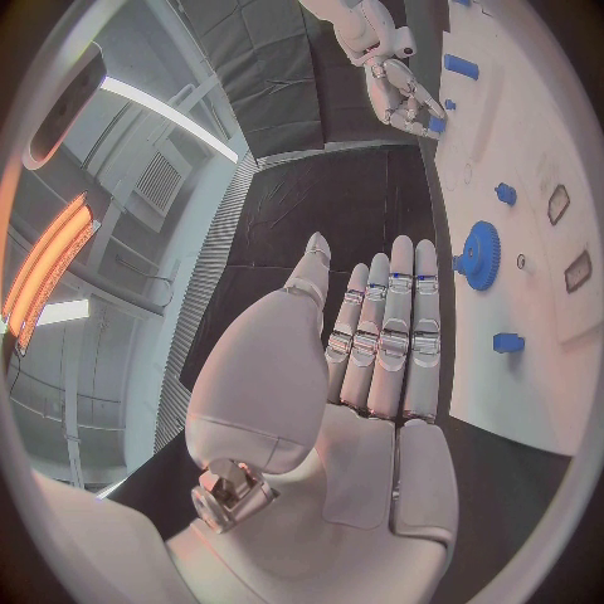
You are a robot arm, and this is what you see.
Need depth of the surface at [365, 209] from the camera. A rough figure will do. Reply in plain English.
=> The surface at [365, 209] appears at a camera distance of 32 inches.
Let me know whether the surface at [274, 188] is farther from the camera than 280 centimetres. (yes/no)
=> No.
